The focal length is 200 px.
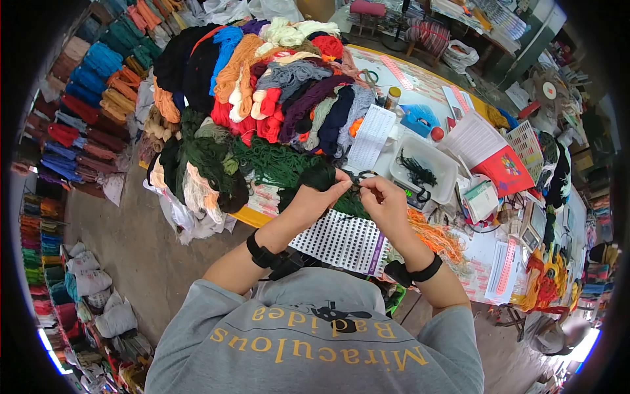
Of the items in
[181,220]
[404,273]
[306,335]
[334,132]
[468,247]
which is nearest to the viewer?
[306,335]

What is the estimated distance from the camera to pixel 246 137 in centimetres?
76.1

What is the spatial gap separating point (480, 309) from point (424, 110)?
1.892m

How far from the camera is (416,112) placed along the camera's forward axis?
35.48 inches

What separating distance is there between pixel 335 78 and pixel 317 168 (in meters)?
0.580

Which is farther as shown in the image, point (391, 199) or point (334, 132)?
point (334, 132)

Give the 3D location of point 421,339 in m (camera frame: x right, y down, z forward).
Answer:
(0.206, 0.277, 0.290)

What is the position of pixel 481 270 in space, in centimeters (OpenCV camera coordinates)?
(84.9, 36.8, 74.6)

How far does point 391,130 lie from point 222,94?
2.185 ft

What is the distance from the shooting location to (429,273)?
31.0 cm

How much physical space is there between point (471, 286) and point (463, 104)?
1.043 meters

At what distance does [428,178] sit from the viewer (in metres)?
0.741

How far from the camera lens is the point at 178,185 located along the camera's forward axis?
78.1 centimetres

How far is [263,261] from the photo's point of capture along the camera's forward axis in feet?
1.085

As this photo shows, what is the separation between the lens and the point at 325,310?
30.0 centimetres

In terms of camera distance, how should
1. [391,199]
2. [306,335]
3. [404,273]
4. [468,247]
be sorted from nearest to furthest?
[306,335], [391,199], [404,273], [468,247]

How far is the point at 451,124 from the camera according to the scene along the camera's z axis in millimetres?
877

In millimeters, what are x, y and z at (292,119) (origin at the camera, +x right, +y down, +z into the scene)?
(-87, -273, 649)

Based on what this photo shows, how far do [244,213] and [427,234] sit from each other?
2.525ft

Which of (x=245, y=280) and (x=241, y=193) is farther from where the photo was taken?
(x=241, y=193)

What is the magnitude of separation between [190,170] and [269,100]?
0.446m

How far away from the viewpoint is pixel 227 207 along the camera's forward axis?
0.809 metres
